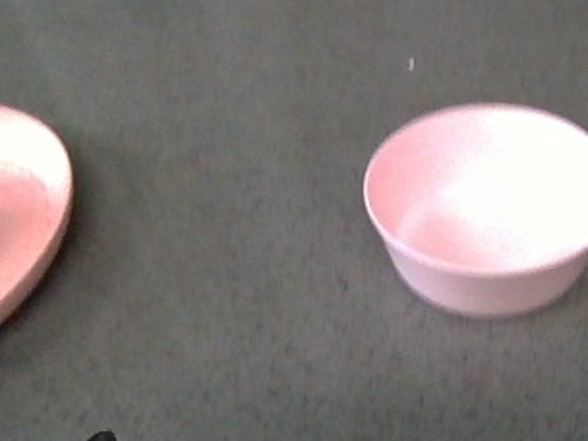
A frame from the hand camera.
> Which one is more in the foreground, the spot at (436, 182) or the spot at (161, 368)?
the spot at (161, 368)
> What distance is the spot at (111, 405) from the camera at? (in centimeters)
approximately 35.0 cm
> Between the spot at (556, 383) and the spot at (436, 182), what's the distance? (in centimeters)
approximately 13.7 cm
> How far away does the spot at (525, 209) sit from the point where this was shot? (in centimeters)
approximately 40.6 cm
